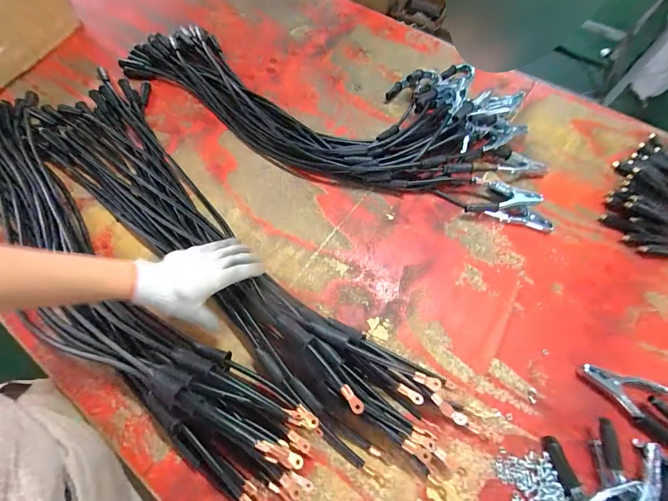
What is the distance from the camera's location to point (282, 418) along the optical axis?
437mm

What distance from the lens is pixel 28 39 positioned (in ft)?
2.863

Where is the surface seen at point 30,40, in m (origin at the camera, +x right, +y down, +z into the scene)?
(-0.848, -0.588, 0.876)

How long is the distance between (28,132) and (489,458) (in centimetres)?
108.0

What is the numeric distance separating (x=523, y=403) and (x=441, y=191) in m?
0.418

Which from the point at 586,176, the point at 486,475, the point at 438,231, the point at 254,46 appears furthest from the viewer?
the point at 254,46

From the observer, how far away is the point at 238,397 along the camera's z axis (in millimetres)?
428

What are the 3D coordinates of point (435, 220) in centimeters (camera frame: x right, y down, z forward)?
(21.1, -6.2, 65.0)

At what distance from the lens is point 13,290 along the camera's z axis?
33.0 centimetres

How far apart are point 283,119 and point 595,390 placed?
79.0 centimetres

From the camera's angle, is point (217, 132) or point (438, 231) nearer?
point (438, 231)

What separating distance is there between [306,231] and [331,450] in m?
0.371

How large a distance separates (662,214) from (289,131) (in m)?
0.815

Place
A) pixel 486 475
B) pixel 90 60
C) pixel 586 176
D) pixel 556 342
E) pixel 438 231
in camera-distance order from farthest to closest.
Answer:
pixel 90 60 > pixel 586 176 > pixel 438 231 > pixel 556 342 > pixel 486 475

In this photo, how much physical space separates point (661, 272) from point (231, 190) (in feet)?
2.876

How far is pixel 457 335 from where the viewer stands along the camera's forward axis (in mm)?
534

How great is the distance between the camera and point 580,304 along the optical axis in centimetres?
56.6

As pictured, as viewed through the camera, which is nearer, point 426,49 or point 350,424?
point 350,424

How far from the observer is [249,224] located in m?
0.625

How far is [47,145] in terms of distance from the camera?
67.7 centimetres

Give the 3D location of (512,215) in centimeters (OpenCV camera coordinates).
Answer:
(36.6, -7.1, 64.3)

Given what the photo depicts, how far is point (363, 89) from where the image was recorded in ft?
2.994

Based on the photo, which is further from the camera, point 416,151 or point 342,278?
point 416,151
